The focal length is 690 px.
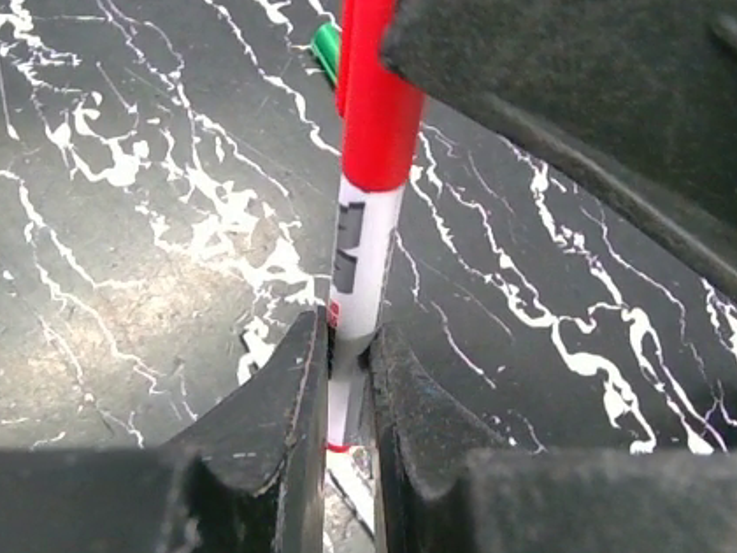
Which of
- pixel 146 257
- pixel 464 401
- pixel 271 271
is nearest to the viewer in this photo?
pixel 146 257

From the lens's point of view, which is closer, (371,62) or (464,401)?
(371,62)

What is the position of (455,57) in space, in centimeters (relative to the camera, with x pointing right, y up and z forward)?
(1.0, 2.5, 7.7)

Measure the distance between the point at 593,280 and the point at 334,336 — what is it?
0.288 meters

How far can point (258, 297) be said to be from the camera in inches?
12.35

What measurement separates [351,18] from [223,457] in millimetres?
54

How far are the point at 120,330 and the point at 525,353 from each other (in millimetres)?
200

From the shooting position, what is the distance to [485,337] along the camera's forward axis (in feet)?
1.163

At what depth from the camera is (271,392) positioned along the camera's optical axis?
10.3cm

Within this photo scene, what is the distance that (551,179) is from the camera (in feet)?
1.297

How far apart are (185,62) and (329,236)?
109 millimetres

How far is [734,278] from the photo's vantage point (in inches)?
3.50

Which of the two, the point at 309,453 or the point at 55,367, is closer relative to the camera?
the point at 309,453

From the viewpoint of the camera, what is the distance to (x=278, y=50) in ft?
1.140

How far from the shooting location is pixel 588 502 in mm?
33

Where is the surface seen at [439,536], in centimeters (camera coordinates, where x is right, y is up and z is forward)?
(0.5, -1.7, 4.6)

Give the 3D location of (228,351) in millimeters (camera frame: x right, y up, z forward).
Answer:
(-61, -33, 303)

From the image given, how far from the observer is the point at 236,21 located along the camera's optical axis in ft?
1.122

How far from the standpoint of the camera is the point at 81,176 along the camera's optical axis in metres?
0.295

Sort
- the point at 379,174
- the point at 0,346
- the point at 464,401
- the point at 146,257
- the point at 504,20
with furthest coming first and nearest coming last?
the point at 464,401 → the point at 146,257 → the point at 0,346 → the point at 379,174 → the point at 504,20

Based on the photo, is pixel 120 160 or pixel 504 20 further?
pixel 120 160

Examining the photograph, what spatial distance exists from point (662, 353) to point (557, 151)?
350 millimetres

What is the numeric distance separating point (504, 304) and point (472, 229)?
43 millimetres
